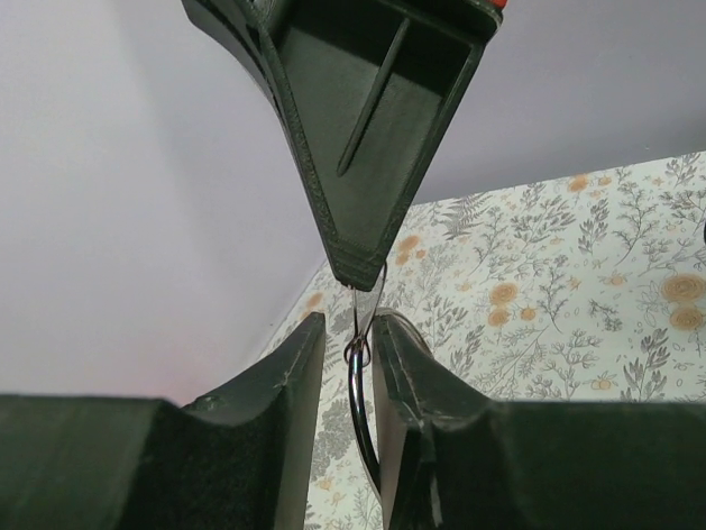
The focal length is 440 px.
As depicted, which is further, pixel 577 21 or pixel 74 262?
pixel 74 262

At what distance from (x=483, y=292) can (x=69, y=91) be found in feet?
2.316

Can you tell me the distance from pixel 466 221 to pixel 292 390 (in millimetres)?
725

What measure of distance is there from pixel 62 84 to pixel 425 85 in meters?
0.754

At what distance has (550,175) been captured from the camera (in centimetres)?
76.4

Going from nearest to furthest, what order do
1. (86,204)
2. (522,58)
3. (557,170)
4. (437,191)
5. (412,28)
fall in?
(412,28) < (522,58) < (86,204) < (557,170) < (437,191)

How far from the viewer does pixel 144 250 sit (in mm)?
747

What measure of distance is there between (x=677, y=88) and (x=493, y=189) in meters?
0.328

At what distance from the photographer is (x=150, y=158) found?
2.500 ft

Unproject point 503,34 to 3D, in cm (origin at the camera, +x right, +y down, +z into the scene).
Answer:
(22.1, -33.8, 63.5)

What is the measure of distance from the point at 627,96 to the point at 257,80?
2.131ft

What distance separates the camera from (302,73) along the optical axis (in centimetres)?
13.1

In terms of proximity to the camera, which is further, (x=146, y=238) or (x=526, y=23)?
(x=146, y=238)

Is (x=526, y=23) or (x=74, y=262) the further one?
(x=74, y=262)

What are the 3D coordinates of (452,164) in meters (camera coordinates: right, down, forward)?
(0.195, -0.196, 0.853)

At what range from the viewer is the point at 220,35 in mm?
153

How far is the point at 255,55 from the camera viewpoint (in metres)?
0.138

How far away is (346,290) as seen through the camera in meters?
0.840

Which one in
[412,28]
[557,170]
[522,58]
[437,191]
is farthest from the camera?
[437,191]

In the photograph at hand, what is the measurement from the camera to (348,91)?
0.132 meters

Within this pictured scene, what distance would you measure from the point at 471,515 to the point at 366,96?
0.390 feet

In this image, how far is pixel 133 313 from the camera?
2.393 ft

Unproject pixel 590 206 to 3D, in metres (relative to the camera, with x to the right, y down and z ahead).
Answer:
(0.340, -0.084, 0.617)
